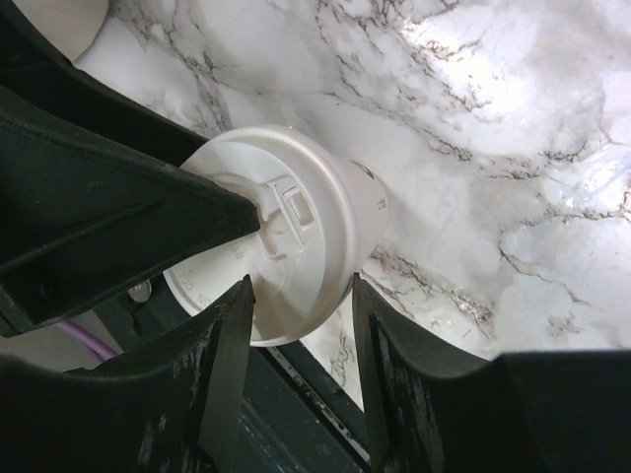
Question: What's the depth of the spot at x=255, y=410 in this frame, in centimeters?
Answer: approx. 32.0 centimeters

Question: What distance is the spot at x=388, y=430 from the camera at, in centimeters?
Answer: approx. 7.7 centimeters

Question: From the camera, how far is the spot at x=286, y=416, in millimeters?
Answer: approx. 310 millimeters

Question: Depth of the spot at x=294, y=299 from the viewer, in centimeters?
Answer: approx. 15.1 centimeters

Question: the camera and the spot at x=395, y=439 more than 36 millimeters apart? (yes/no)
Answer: yes

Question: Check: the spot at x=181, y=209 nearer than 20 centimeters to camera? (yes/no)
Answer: yes

